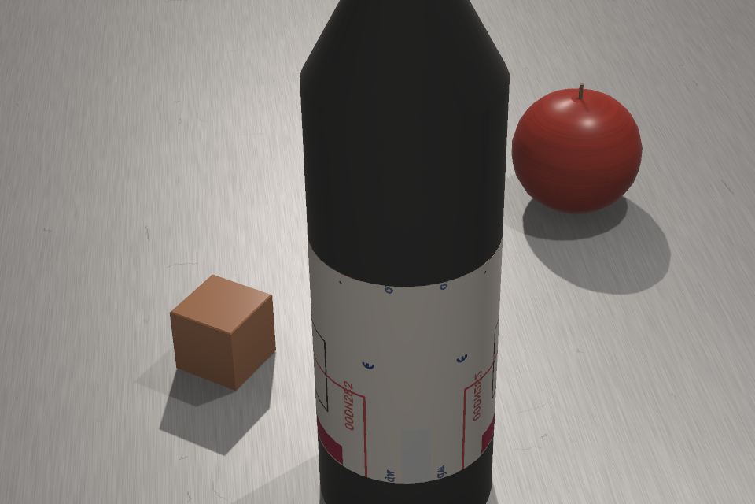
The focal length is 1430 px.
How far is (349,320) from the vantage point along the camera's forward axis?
62.9 centimetres

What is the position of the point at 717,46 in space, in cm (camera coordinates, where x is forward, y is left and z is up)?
(112.3, -26.7, 16.1)

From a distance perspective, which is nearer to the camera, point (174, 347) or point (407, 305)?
point (407, 305)

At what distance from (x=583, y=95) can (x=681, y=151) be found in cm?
12.5

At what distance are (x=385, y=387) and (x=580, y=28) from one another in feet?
1.917

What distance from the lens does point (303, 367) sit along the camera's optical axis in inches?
31.80

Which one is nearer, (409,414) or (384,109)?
(384,109)

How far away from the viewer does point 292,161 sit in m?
0.989

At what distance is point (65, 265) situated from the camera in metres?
0.892

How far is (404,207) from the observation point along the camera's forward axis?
58.5cm

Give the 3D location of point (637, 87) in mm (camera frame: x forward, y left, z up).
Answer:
(1070, -194, 123)

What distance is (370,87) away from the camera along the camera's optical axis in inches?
22.22

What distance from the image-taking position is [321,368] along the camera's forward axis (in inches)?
26.22

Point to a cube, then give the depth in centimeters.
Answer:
(223, 331), 77.0 centimeters

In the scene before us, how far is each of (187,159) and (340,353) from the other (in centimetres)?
38.4

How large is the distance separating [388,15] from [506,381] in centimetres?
29.5

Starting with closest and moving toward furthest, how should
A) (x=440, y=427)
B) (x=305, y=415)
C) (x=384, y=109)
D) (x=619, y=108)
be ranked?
(x=384, y=109) < (x=440, y=427) < (x=305, y=415) < (x=619, y=108)

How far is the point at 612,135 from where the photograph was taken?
885 mm
